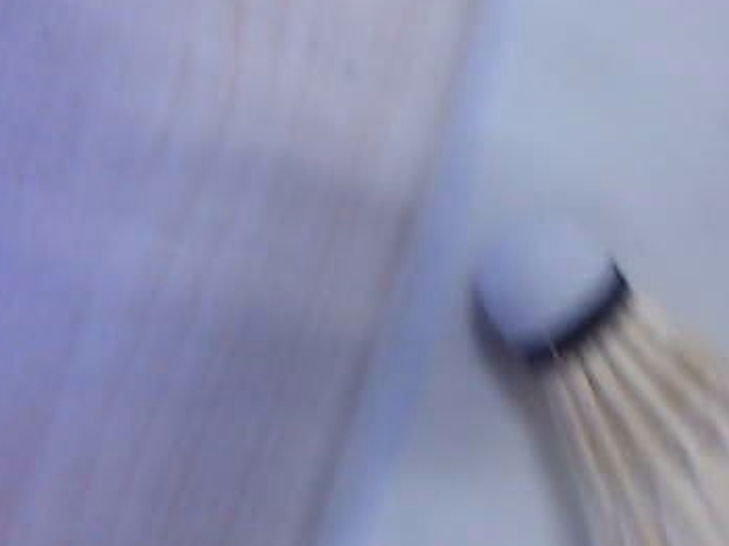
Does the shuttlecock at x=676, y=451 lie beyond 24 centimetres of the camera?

no

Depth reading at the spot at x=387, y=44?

24.0 centimetres

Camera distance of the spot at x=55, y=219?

22.2 centimetres

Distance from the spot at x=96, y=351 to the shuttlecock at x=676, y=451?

13.3 centimetres

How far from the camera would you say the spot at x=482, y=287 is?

19.0 centimetres

